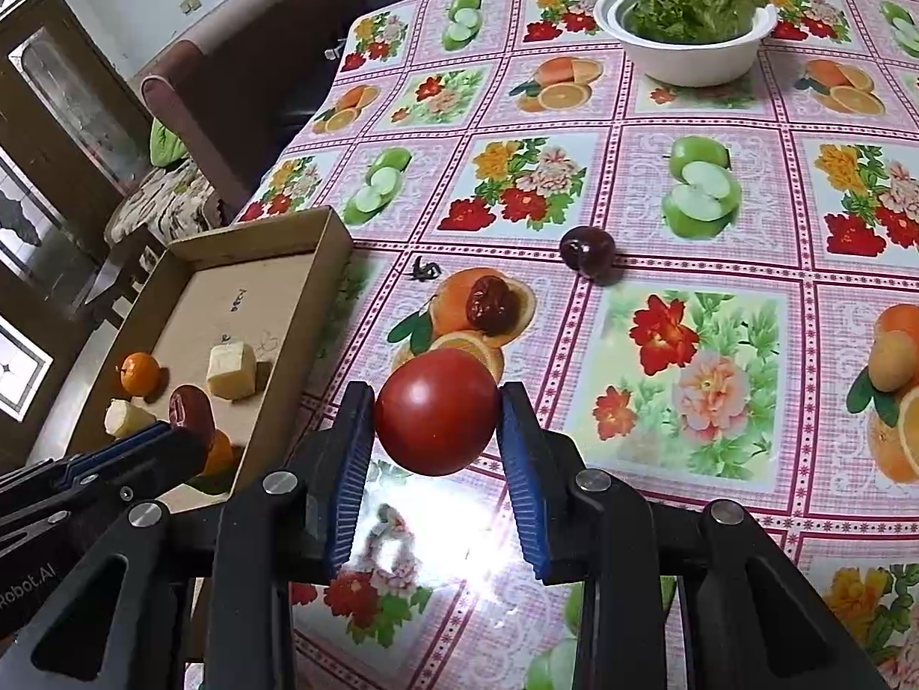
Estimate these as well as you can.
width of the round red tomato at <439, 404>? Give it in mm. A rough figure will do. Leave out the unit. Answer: 30
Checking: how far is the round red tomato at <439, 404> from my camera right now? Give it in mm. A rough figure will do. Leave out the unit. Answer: 107
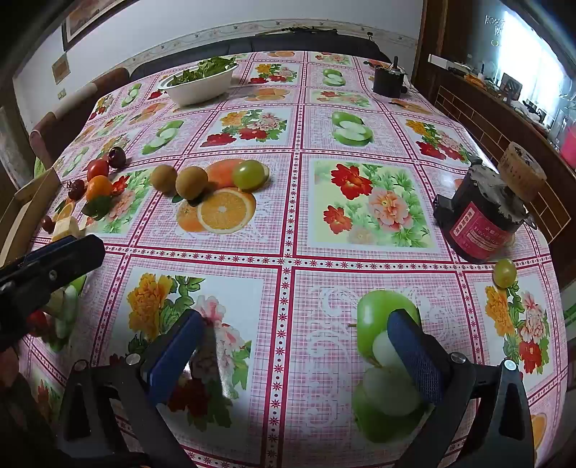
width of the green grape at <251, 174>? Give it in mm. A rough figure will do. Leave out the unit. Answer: 29
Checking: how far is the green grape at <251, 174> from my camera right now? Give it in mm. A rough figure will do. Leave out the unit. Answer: 163
